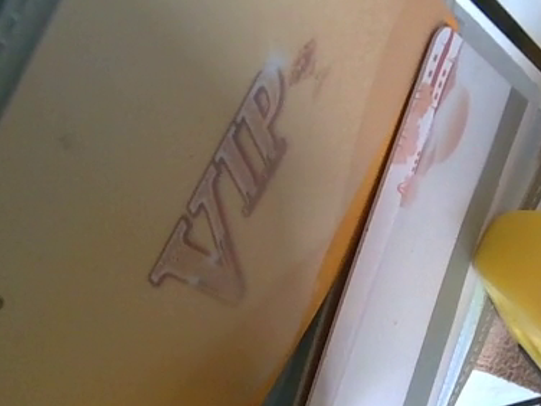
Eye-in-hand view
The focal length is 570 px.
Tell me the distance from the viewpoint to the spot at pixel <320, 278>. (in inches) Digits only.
3.4
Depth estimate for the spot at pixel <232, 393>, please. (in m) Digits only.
0.082
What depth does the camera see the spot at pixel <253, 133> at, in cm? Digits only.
6.9
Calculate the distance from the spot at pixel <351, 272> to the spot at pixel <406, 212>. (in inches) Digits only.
0.6
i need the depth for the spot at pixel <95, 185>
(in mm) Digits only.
59
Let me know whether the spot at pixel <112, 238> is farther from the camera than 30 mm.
Yep
